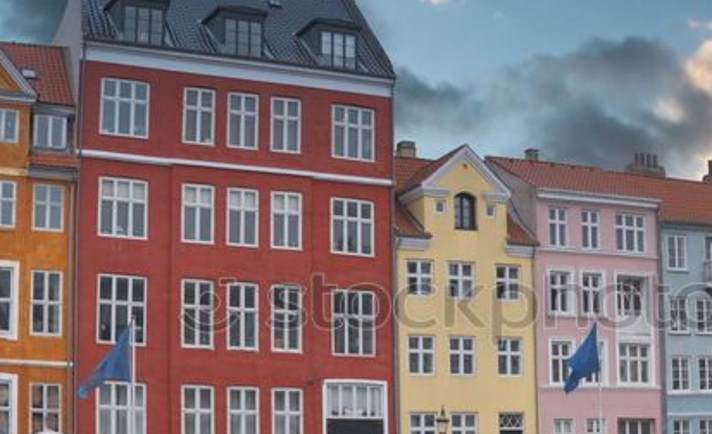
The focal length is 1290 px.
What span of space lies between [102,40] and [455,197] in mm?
14614

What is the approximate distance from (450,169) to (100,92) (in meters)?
13.7

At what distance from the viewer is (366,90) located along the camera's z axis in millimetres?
49930

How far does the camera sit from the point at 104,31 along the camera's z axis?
4699cm

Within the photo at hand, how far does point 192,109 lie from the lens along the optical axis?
155 ft

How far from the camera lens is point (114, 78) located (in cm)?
4664

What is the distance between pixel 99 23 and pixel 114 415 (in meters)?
14.0

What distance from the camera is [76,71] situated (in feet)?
155

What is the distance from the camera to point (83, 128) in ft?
150

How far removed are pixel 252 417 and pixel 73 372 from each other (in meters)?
6.29

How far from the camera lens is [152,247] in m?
45.7

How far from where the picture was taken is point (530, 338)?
51.7 m

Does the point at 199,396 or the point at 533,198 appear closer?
the point at 199,396

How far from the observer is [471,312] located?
50.5 metres

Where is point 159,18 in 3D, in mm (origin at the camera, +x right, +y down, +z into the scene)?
(-7046, -7161, 48171)

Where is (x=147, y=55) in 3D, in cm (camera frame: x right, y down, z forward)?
(-731, -565, 4695)

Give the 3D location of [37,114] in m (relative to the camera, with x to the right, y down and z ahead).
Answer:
(-10.91, -3.47, 45.92)

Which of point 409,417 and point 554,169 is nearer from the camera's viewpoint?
point 409,417

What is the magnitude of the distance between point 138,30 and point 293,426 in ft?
50.0

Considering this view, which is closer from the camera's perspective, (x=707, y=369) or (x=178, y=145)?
(x=178, y=145)

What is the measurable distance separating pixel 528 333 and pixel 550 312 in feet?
5.02
